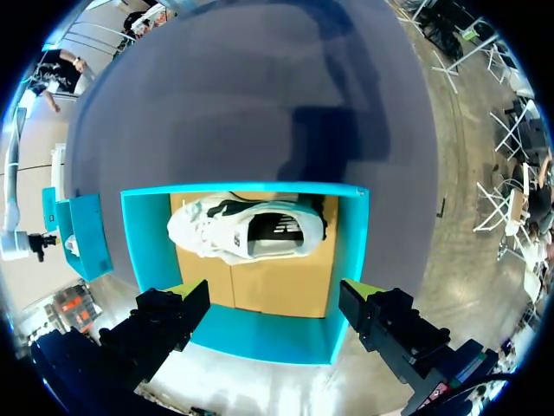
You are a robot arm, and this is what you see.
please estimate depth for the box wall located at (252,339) 29.5 centimetres.
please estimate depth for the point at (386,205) 30.4 centimetres.
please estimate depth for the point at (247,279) 36.7 centimetres.
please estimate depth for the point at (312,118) 30.0 centimetres.
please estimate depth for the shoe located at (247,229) 22.6 centimetres.
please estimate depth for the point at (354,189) 17.8 centimetres.
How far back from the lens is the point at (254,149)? The depth is 32.6 centimetres.
